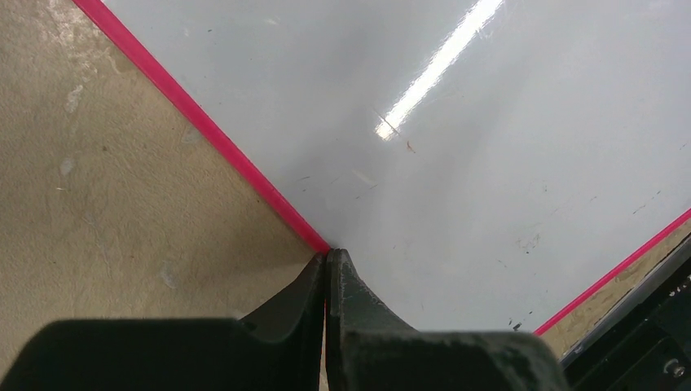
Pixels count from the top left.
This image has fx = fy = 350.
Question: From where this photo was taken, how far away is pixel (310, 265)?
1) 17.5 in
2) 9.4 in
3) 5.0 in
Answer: 3) 5.0 in

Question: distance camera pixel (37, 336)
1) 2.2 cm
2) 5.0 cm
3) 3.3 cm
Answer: 3) 3.3 cm

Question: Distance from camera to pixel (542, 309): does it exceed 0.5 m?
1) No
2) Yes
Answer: 1) No

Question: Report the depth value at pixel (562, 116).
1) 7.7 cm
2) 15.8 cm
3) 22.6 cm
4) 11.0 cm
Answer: 2) 15.8 cm

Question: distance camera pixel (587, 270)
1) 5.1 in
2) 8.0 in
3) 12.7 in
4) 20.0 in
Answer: 2) 8.0 in

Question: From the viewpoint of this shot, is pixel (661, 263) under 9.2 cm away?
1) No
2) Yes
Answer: 1) No

